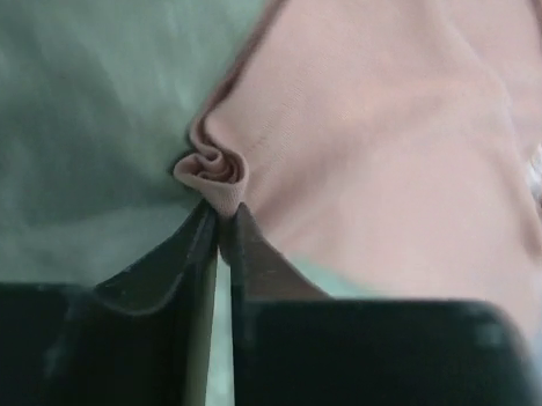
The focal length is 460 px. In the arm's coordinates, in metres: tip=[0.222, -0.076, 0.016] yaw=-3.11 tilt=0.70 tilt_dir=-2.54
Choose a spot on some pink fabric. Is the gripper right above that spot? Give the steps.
Pink fabric: pixel (385, 111)
Where the gripper would land: (210, 196)
Gap right in the image ≈ 0.087 m
Gap up in the image ≈ 0.009 m
Image right, in the arm's axes = (cos(yaw), sin(yaw)) = (cos(-3.11), sin(-3.11)) = (-1.000, -0.032)
Image up, in the arm's axes = (-sin(yaw), cos(yaw)) = (0.032, -1.000)
Move = gap right * image right + gap up * image up = 0.087 * (-1.000, -0.032) + 0.009 * (0.032, -1.000) = (-0.087, -0.012) m
Goal = tip + move = (0.222, -0.076) + (-0.087, -0.012) = (0.135, -0.088) m
Length of the move = sqrt((-0.087)^2 + (-0.012)^2) = 0.088 m
Lined up (within 0.02 m)? 0.088 >= 0.02, so no
